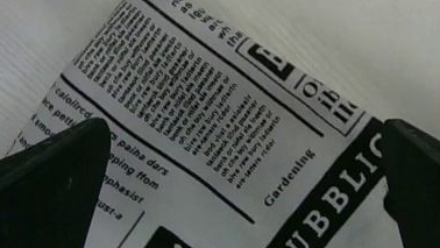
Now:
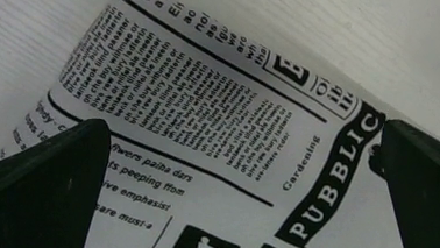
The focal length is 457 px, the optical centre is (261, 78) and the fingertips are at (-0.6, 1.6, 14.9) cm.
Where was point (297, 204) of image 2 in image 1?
[280, 226]
